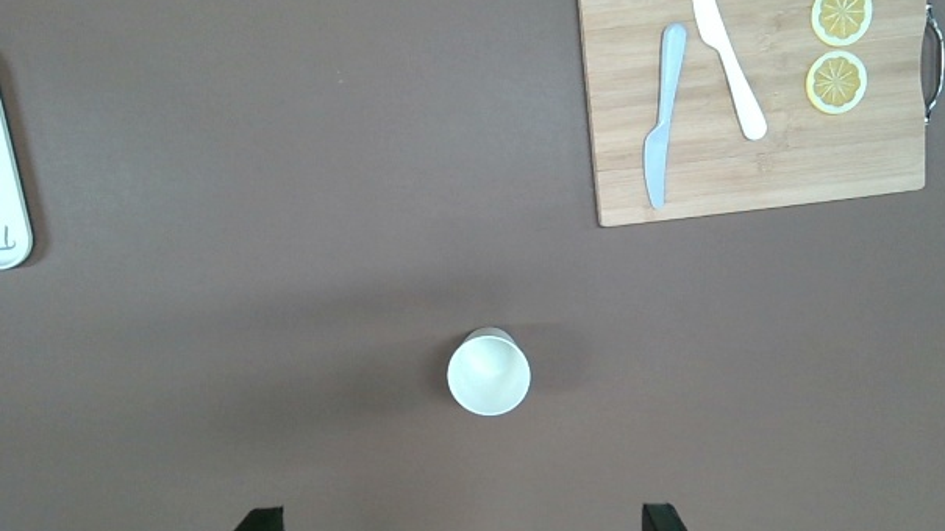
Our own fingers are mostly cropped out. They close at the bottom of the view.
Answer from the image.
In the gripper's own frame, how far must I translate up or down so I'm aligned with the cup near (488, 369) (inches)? down by 2.3 inches
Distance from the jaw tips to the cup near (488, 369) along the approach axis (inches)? 16.0 inches
